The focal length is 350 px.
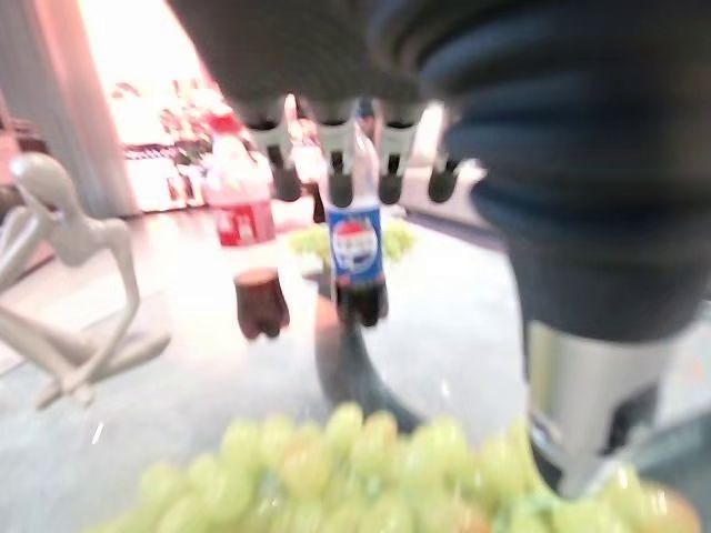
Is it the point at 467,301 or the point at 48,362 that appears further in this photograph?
the point at 467,301

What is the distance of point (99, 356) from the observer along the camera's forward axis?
13.73 inches

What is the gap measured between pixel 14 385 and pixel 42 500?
0.159 m

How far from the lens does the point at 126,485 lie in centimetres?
24.6

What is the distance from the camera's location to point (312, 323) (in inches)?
17.02

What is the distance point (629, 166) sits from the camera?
4.0 cm

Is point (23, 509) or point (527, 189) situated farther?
point (23, 509)

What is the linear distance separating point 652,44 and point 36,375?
0.481 m

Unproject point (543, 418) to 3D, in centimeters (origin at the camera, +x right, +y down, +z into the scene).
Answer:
(3.7, 2.6, 7.1)

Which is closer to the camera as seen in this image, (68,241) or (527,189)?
(527,189)

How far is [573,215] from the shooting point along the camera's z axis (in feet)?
0.153

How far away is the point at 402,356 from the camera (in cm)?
36.6

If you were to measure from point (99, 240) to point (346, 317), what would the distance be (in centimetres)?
26.5

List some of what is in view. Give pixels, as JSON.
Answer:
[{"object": "cola bottle", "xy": [358, 250]}, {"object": "red-labelled bottle", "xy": [239, 194]}]

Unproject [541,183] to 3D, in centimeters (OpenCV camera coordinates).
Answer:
(2.4, -1.4, 4.7)

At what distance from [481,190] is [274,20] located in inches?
2.03

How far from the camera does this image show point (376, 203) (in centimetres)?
34.4

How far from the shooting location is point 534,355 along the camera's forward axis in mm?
67
